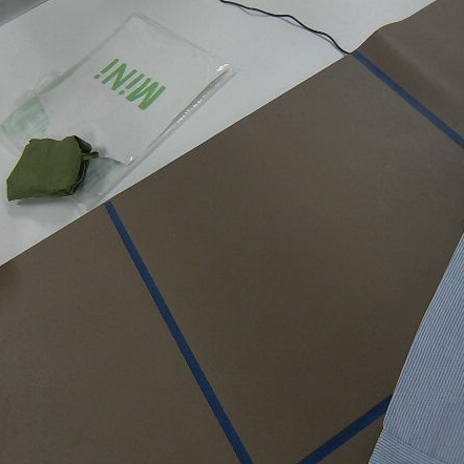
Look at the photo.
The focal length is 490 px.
(1) Set the gripper width for the green pouch: how wide is it? Round it.
Solution: 5 inches.
(2) Find the depth of the green pouch. Round it.
Solution: 31 inches.
